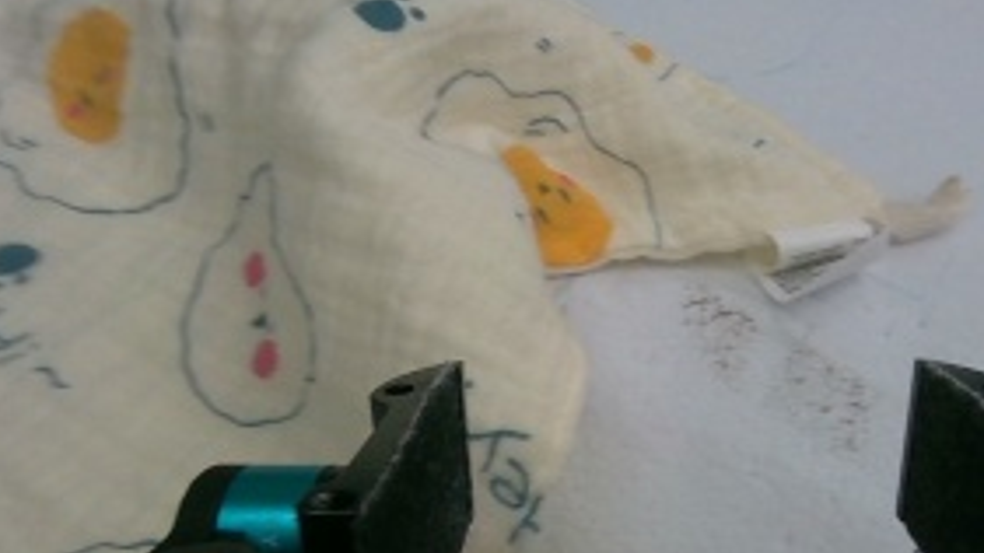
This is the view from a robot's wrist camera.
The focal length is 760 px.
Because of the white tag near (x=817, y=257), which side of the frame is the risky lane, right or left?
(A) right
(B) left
A
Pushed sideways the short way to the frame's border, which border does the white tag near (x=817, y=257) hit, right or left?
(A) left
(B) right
B
